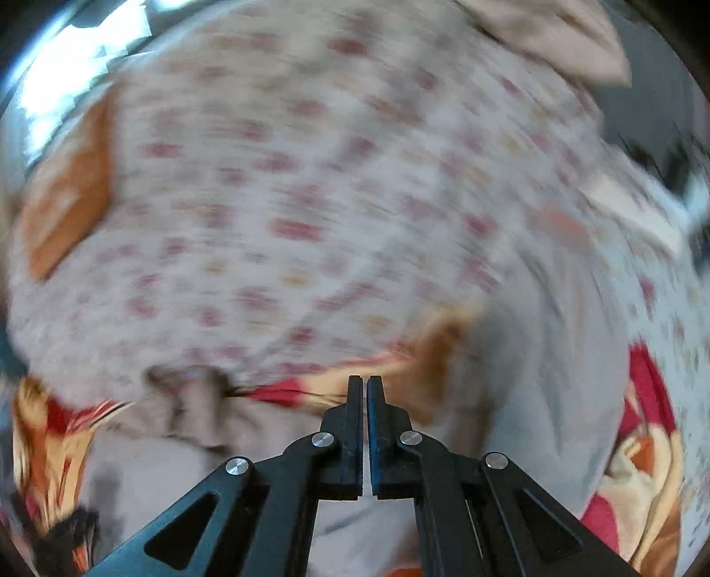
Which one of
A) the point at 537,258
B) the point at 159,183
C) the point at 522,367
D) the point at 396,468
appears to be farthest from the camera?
the point at 159,183

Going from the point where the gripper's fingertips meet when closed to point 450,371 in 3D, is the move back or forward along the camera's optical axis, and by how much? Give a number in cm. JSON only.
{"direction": "forward", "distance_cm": 10.4}

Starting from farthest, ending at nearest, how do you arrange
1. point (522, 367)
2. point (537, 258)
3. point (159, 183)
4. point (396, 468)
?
point (159, 183) → point (537, 258) → point (522, 367) → point (396, 468)

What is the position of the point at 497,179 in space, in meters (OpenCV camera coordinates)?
(0.155, -0.149, 0.248)

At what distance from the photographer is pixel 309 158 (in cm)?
26.4

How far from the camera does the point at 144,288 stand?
0.295 m

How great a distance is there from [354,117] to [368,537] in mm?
399

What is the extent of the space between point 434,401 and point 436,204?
0.628 ft

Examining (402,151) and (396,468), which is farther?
(402,151)

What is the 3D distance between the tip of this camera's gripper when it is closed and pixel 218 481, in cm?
8.5

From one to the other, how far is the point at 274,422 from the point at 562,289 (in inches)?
11.84

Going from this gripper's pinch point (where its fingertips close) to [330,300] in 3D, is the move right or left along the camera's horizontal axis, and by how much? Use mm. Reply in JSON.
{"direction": "left", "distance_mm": 29}

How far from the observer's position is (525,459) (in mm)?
152

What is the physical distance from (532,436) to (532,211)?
243mm

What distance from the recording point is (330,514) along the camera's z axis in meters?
0.184

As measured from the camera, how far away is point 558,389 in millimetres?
164

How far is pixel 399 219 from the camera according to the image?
261 mm

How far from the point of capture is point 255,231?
0.281 meters

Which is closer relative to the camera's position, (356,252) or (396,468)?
(396,468)

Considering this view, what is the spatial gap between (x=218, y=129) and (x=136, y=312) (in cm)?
27.0

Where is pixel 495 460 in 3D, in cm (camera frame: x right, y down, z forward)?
(3.7, 3.9, 5.9)

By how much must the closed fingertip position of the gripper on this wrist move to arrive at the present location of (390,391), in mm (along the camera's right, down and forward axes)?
(30, 37, 122)

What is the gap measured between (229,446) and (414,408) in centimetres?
20.7

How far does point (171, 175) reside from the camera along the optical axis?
252 millimetres

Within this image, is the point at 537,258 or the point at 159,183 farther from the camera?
the point at 159,183

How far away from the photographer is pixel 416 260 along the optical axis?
0.887 feet

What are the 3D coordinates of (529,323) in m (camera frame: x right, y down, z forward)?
(0.147, 0.008, 0.202)
